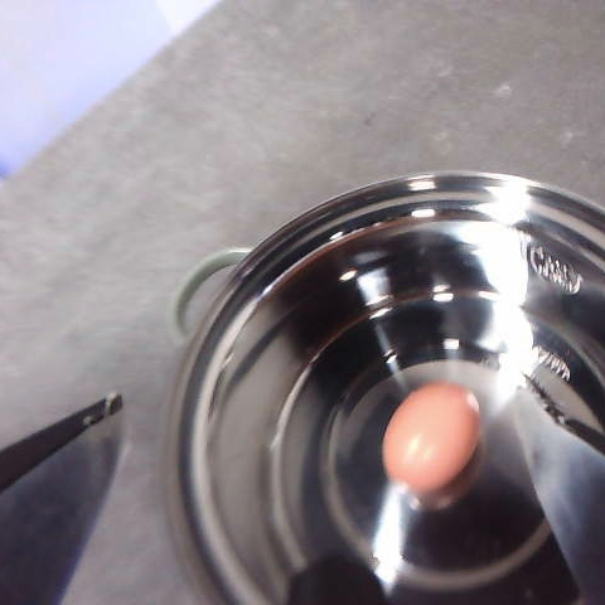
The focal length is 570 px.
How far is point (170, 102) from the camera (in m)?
0.621
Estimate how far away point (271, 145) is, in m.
0.540
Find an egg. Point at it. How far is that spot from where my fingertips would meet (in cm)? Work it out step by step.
Where the fingertips would meet: at (327, 410), depth ≈ 13.4 cm
Egg: at (431, 437), depth ≈ 27.3 cm
Ahead = object depth − fingertip depth = 27.3 − 13.4 = 13.9 cm
Right of the fingertips ≈ 5.0 cm
Down from the fingertips ≈ 4.0 cm
Total distance = √(ahead² + right² + down²) = √(13.9² + 5.0² + 4.0²) = 15.3 cm
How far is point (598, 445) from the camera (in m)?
0.106
